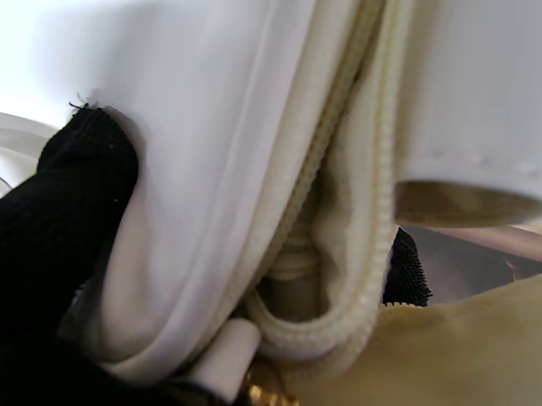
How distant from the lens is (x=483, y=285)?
40.3 centimetres

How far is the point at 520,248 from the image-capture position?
40.7 cm

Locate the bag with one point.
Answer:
(231, 141)

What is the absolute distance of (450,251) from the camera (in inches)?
16.51

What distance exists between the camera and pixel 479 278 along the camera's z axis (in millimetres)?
405

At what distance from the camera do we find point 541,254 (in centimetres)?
40.2

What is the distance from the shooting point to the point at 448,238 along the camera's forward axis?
0.425m
